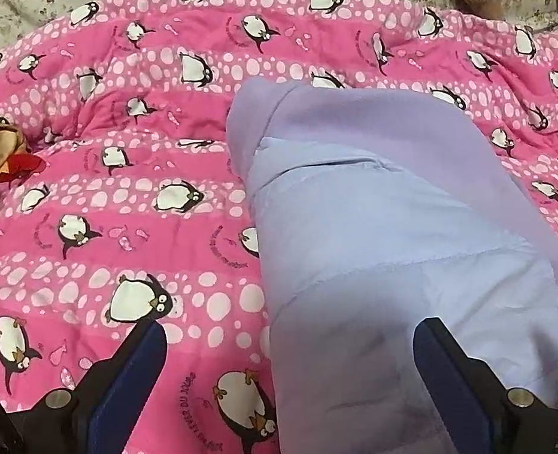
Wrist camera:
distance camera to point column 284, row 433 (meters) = 0.135
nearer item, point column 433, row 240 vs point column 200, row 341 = point column 433, row 240
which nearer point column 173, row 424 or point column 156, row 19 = point column 173, row 424
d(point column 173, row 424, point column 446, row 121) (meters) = 0.280
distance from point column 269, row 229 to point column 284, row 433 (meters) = 0.113
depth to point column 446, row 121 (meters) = 0.254
